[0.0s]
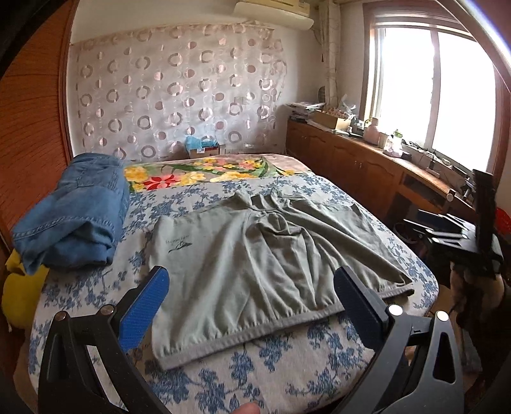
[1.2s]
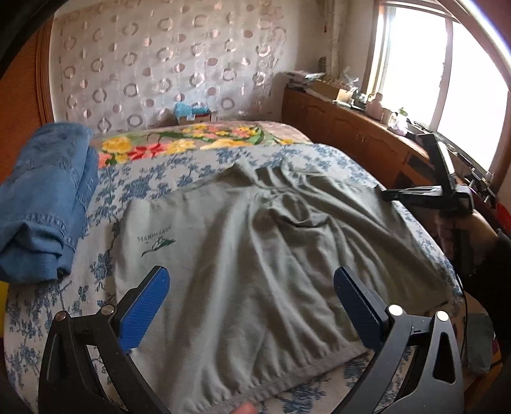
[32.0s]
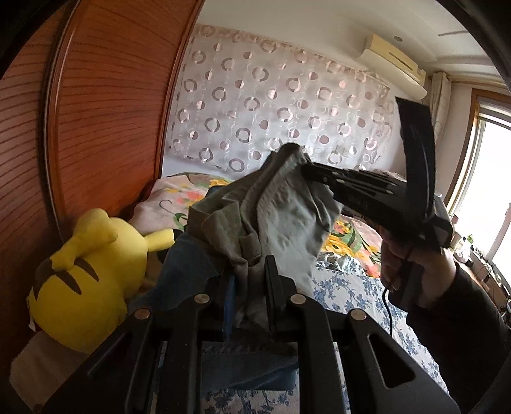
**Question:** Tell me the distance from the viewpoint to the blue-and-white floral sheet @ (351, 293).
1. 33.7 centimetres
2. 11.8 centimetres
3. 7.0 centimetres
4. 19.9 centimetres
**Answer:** 1. 33.7 centimetres

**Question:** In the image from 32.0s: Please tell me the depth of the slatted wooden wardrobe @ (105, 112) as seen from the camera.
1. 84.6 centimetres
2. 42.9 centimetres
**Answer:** 2. 42.9 centimetres

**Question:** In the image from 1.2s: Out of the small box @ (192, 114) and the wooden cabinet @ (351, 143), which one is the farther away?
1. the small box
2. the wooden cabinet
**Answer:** 1. the small box

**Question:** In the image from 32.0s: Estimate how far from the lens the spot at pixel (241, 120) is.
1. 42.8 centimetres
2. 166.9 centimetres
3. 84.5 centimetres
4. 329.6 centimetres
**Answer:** 2. 166.9 centimetres

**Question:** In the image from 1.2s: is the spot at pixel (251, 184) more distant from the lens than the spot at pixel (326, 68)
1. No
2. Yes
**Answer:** 1. No

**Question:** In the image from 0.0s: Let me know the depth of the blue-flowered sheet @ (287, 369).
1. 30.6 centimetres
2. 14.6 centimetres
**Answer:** 2. 14.6 centimetres

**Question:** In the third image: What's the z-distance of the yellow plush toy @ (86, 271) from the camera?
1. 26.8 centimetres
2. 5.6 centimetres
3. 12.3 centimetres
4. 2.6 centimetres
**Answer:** 1. 26.8 centimetres

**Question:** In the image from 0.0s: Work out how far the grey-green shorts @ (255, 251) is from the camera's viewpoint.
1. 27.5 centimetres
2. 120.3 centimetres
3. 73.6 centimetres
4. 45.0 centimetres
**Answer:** 1. 27.5 centimetres

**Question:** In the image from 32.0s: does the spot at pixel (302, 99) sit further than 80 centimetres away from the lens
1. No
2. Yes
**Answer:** 2. Yes

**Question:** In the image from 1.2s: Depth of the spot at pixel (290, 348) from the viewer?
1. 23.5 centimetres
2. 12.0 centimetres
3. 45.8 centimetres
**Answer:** 2. 12.0 centimetres

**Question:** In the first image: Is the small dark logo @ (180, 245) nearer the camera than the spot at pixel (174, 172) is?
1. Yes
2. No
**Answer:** 1. Yes

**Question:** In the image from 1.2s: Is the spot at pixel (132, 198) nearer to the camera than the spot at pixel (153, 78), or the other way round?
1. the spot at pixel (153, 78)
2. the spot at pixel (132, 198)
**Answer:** 2. the spot at pixel (132, 198)

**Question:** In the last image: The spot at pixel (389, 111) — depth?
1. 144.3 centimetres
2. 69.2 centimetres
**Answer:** 1. 144.3 centimetres

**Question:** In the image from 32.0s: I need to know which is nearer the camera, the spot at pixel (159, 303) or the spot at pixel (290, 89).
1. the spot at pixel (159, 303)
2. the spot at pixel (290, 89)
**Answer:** 1. the spot at pixel (159, 303)

